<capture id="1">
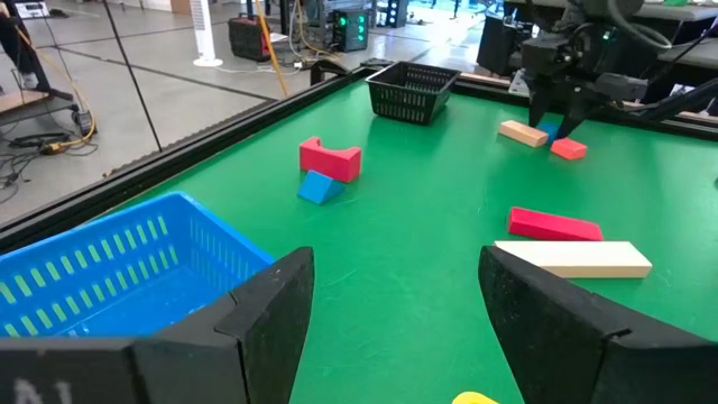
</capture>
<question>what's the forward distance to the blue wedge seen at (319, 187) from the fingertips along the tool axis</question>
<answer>Approximately 24.1 centimetres</answer>
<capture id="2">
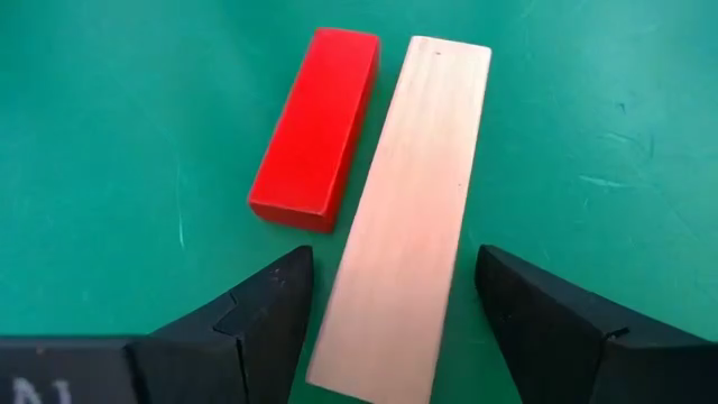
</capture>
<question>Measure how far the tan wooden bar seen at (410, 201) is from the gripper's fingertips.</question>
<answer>Approximately 2.7 centimetres</answer>
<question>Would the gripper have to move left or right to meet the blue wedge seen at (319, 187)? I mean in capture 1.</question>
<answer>Left</answer>
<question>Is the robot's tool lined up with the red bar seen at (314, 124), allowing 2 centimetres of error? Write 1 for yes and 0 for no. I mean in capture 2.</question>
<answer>0</answer>
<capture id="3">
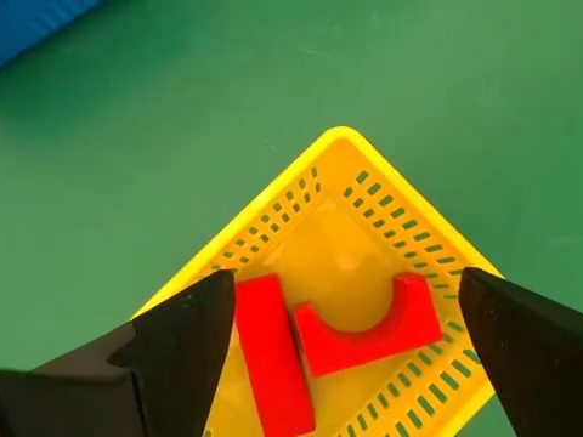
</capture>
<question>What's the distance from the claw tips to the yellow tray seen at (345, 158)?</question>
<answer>Approximately 6.8 centimetres</answer>
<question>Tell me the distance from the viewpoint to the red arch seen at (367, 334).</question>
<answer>Approximately 18.6 centimetres</answer>
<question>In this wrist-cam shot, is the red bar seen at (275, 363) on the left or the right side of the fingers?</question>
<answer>Left</answer>
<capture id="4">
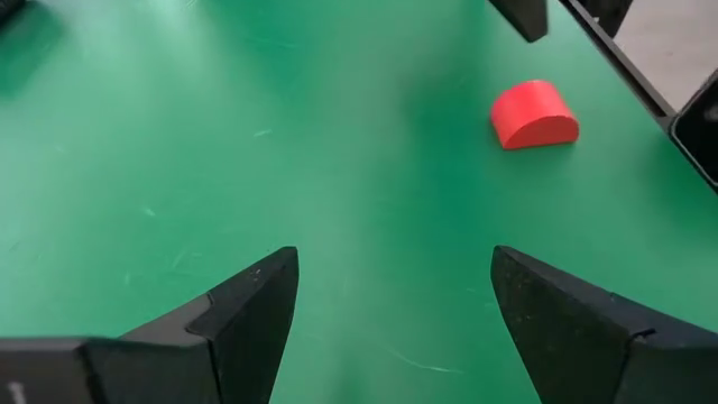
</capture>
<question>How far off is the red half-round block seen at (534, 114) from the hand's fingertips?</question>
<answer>Approximately 12.1 centimetres</answer>
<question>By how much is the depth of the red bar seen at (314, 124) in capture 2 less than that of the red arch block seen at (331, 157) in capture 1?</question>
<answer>26.8 centimetres</answer>
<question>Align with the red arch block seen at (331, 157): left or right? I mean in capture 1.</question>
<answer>Left</answer>
